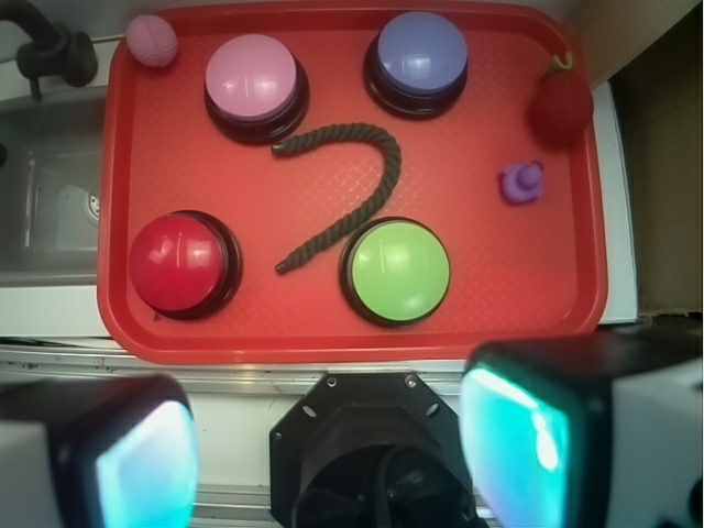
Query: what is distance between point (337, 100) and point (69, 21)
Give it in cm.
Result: 24.6 centimetres
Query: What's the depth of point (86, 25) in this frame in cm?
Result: 29.2 centimetres
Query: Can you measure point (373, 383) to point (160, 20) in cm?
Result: 33.6 centimetres
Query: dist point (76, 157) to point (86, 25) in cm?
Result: 11.9 centimetres
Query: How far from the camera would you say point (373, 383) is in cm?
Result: 27.7 centimetres
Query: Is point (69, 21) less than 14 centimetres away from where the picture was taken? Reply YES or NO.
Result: NO
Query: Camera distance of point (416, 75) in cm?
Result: 27.4 centimetres
